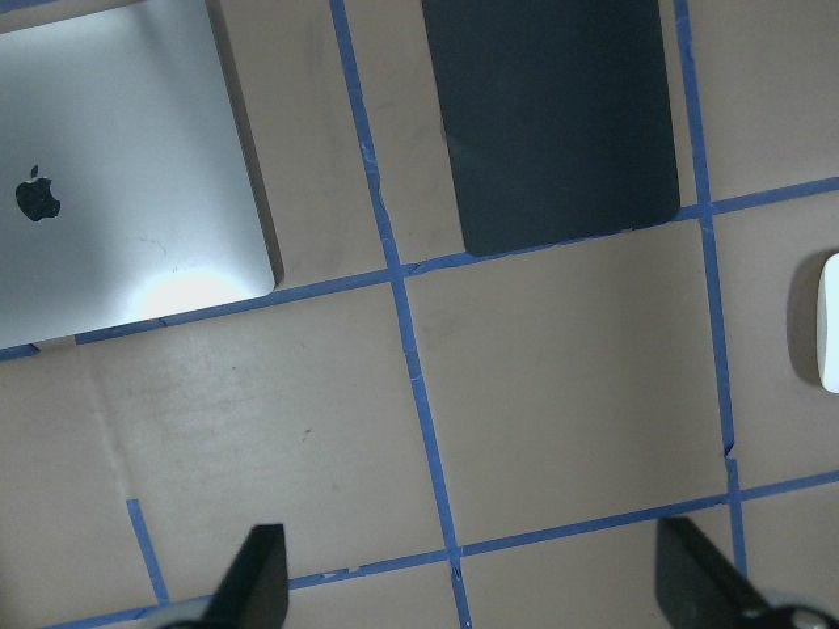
Query: Move the jaws to point at the notebook seen at <118, 184>: how far each way?
Result: left 0.229 meters; up 0.119 meters
Query: What depth would a depth sensor at the camera report for the notebook seen at <118, 184>?
Result: 0.433 meters
